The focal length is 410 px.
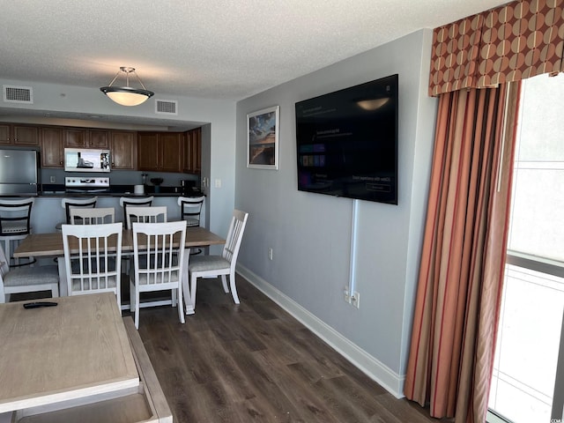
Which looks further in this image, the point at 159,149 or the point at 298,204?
the point at 159,149

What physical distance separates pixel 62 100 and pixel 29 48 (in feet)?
5.40

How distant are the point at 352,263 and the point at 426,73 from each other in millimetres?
1433

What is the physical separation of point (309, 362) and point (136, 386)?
1.94 m

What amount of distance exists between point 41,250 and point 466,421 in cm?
330

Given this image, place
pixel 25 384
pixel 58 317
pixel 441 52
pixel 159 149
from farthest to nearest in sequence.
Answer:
pixel 159 149 → pixel 441 52 → pixel 58 317 → pixel 25 384

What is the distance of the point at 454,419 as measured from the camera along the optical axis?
2477 mm

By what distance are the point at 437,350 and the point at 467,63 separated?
65.4 inches

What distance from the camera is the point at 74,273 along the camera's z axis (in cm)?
348

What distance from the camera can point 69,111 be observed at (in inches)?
189

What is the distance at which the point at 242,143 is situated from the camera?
17.6 feet

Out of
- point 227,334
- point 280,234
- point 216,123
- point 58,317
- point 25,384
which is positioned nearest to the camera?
point 25,384

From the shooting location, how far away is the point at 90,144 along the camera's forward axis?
773 centimetres

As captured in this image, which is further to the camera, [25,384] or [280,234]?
[280,234]

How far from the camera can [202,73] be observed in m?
3.91

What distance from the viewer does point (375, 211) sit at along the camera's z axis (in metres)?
2.90

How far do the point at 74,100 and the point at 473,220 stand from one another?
177 inches

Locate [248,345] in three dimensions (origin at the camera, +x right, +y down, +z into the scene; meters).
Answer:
(-0.27, 1.11, 3.41)

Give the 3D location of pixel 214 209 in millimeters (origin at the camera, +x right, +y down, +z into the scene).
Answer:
(-931, -30, 5672)

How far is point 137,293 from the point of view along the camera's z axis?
3.58m

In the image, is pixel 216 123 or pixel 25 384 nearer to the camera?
pixel 25 384

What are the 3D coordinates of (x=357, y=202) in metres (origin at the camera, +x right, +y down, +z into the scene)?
(0.57, -0.07, 3.08)

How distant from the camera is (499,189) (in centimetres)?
217
